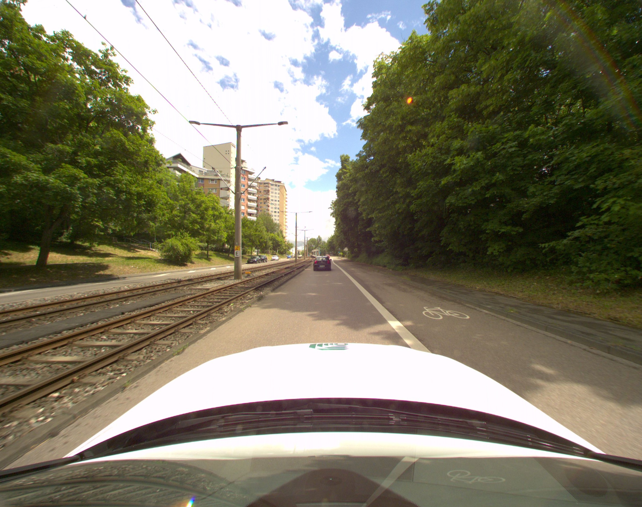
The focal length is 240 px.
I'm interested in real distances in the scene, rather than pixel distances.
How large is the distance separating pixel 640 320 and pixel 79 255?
121 feet

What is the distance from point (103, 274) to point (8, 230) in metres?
13.7

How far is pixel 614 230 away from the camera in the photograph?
19.8ft

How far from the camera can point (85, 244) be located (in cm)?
2885

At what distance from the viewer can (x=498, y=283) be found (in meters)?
9.38

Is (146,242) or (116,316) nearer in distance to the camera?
(116,316)

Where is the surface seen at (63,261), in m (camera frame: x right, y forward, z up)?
(-22.66, 20.77, -0.83)

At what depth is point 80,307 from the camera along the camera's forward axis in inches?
267

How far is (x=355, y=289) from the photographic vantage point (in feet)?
34.6

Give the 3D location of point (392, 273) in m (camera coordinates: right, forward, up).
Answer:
(4.55, 16.21, -1.46)

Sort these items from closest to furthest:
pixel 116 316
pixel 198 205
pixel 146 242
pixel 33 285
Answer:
pixel 116 316 → pixel 33 285 → pixel 198 205 → pixel 146 242

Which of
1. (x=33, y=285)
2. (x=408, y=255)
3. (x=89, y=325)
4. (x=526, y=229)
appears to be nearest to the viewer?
(x=89, y=325)

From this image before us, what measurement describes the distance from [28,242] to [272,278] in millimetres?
25956

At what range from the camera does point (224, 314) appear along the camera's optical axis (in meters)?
6.21

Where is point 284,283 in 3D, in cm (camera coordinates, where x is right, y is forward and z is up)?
(-214, 1259, -164)

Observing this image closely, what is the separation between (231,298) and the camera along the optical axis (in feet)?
26.6

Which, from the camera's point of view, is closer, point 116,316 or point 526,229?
point 116,316

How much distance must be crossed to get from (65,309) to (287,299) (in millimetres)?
5942

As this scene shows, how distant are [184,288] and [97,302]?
3.90 metres

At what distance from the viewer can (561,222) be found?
9.70 metres

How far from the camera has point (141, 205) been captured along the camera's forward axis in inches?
611

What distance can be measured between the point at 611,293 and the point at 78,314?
44.0ft
